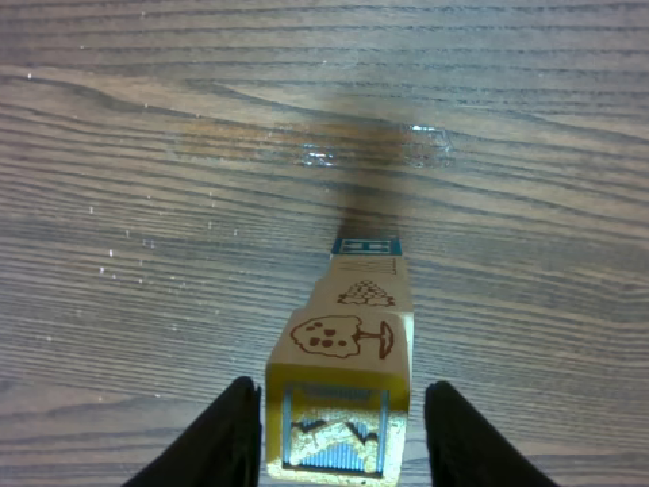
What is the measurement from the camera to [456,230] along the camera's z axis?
0.662 ft

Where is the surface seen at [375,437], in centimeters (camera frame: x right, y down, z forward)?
(1.0, 3.9, 8.7)

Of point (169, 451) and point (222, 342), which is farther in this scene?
point (222, 342)

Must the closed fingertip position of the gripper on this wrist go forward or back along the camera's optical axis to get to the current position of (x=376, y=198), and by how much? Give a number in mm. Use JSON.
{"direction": "forward", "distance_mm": 108}

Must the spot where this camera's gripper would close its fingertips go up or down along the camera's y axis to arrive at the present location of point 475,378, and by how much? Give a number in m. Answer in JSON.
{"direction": "down", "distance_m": 0.034}

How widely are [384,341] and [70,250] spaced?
7.48 inches

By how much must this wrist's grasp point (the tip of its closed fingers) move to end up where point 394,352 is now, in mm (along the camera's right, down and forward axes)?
(9, -10, 3)

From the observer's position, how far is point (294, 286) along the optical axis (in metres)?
0.218

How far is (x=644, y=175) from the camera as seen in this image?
0.185 meters

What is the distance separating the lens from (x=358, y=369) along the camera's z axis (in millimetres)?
90

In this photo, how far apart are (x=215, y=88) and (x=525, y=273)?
0.167 metres

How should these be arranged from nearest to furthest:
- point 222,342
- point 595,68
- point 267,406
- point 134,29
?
1. point 267,406
2. point 595,68
3. point 134,29
4. point 222,342

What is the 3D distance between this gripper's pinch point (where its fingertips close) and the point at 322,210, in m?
0.124

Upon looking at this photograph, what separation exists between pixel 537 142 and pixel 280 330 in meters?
0.151

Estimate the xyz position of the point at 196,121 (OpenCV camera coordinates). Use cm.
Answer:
(-5.8, -5.6, 20.5)

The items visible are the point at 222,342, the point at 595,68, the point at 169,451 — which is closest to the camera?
the point at 169,451

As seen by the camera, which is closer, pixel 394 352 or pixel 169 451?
pixel 169 451

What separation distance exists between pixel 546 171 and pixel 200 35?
166mm

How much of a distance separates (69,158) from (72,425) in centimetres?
14.8

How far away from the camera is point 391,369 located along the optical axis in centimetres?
9.0

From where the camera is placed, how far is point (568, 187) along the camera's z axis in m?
0.191

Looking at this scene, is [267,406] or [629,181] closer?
[267,406]

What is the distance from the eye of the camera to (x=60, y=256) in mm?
230

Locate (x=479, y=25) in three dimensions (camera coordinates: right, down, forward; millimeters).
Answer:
(66, -93, 181)

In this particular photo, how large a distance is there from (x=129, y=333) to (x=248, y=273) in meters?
0.073

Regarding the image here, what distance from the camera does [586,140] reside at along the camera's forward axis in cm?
18.5

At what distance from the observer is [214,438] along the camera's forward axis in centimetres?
6.9
